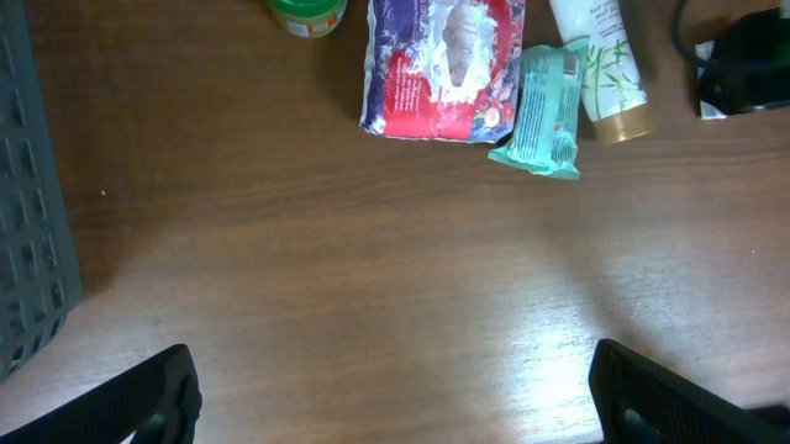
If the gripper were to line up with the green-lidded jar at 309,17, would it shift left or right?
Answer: left
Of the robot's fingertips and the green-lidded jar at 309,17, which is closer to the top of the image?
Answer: the green-lidded jar at 309,17
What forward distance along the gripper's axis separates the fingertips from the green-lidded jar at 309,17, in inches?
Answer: ~10.1 inches
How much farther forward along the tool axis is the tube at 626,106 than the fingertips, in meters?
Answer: ~0.293 meters
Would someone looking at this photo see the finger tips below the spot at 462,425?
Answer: no
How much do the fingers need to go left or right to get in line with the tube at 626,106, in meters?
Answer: right: 0.204 meters
